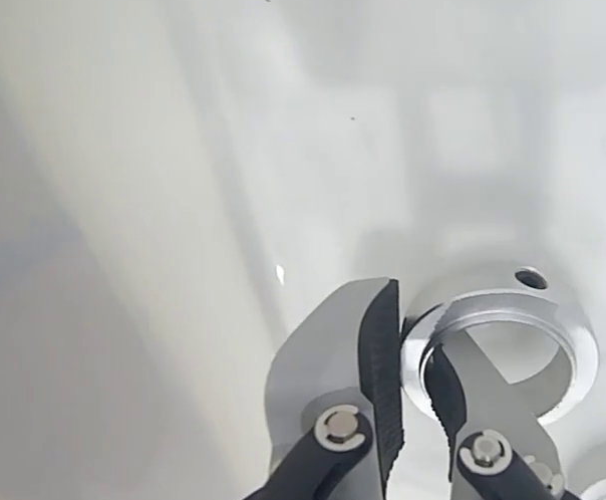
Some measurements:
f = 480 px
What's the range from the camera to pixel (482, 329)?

Roughly 4.7 inches.

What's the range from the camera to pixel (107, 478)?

Roughly 5.9 inches.

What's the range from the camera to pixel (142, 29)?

Roughly 4.7 inches.

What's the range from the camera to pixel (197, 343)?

Roughly 6.5 inches.

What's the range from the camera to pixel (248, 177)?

Roughly 5.1 inches.

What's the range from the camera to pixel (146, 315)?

Roughly 6.5 inches.

